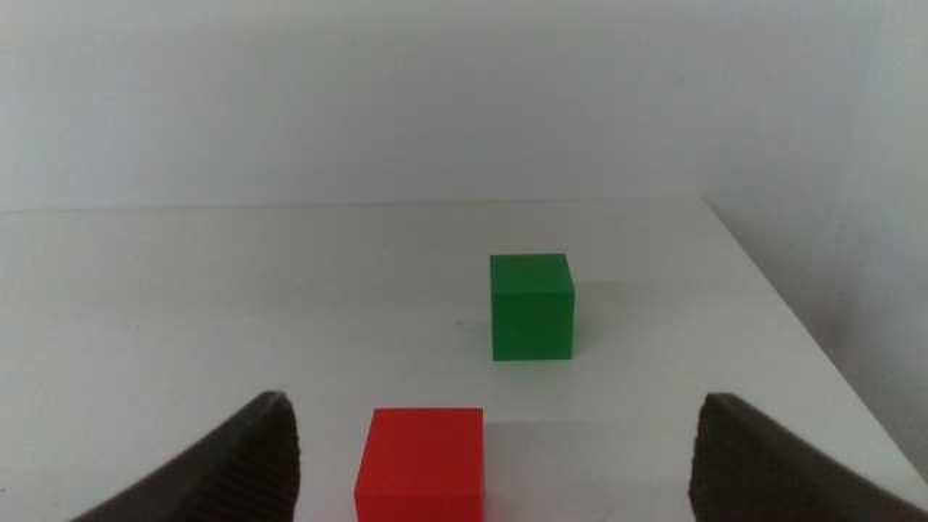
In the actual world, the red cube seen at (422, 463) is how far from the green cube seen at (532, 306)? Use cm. approx. 15.2 cm
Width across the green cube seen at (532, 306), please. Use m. approx. 0.050 m
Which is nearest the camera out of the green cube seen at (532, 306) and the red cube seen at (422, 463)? the red cube
